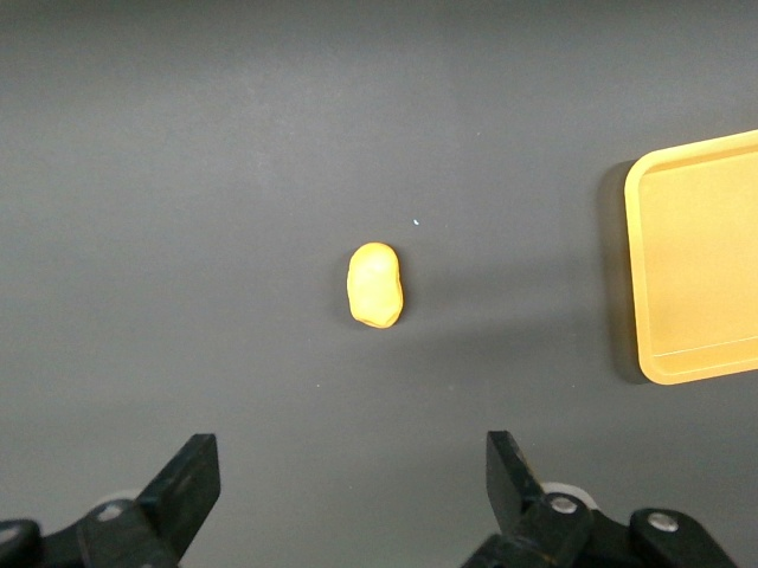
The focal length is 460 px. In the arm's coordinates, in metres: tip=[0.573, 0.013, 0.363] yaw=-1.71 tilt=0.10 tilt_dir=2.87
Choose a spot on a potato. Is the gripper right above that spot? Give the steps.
Potato: pixel (376, 286)
Where the gripper would land: (377, 291)
Gap right in the image ≈ -0.002 m
Gap up in the image ≈ 0.005 m
Image right, in the arm's axes = (cos(yaw), sin(yaw)) = (cos(-1.71), sin(-1.71)) = (-0.139, -0.990)
Image up, in the arm's axes = (-sin(yaw), cos(yaw)) = (0.990, -0.139)
Move = gap right × image right + gap up × image up = -0.002 × (-0.139, -0.990) + 0.005 × (0.990, -0.139) = (0.005, 0.001) m
Target = tip + move = (0.573, 0.013) + (0.005, 0.001) = (0.578, 0.014) m
Distance to move = √(0.005² + 0.001²) = 0.005 m
Lined up (within 0.02 m)? 0.005 < 0.02, so yes
